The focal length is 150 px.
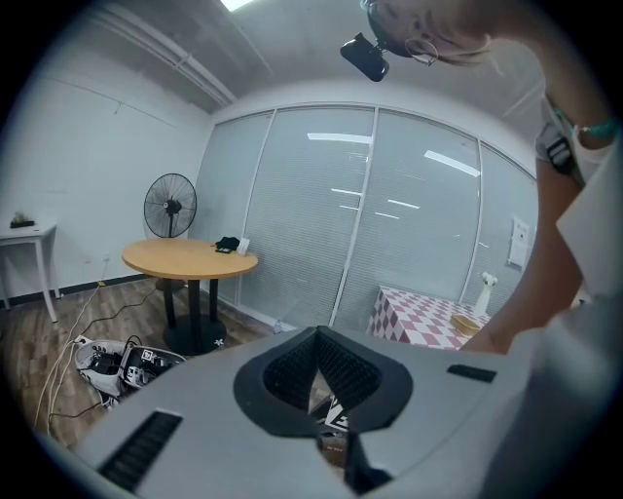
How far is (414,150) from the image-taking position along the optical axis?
0.959m

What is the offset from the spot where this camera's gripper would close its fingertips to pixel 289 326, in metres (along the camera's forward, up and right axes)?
(1.252, -0.699, -0.248)

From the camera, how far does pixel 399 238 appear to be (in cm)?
106.1

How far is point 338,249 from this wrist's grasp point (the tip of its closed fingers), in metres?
1.101

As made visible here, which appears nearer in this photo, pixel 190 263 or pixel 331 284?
pixel 190 263

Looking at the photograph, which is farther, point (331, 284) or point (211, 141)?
point (211, 141)

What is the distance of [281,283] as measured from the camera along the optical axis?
134.9 cm

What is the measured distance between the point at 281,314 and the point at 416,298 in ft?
3.874

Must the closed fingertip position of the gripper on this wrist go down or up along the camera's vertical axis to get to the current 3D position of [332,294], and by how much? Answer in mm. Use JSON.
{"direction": "down", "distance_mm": 319}

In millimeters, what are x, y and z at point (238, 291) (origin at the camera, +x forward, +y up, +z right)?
(1501, -449, -829)

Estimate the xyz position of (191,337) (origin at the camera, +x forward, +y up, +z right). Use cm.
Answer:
(89.5, -70.8, -100.4)

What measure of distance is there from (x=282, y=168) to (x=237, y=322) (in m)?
1.589

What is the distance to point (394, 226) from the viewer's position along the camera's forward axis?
1.065 meters

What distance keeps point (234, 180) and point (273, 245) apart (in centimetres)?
89.8

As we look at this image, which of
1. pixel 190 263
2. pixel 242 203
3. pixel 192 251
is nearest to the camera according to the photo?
pixel 190 263

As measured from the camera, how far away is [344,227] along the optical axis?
1.167 metres

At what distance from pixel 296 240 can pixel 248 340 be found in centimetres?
99.3

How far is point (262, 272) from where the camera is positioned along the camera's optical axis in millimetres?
1400

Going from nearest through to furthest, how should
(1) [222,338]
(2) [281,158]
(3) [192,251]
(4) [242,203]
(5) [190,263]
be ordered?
(5) [190,263] < (3) [192,251] < (1) [222,338] < (2) [281,158] < (4) [242,203]

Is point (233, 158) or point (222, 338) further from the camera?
point (233, 158)

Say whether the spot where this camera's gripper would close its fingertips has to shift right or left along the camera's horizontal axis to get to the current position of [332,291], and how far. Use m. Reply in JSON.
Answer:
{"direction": "right", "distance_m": 0.153}

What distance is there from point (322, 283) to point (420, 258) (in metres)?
0.830

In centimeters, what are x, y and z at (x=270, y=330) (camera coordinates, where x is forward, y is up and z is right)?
(133.2, -79.2, -43.4)

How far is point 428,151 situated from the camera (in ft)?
3.027

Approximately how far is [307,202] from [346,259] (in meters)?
0.592

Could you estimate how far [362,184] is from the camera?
1.102 meters

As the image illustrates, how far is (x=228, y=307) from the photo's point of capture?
149.8 centimetres
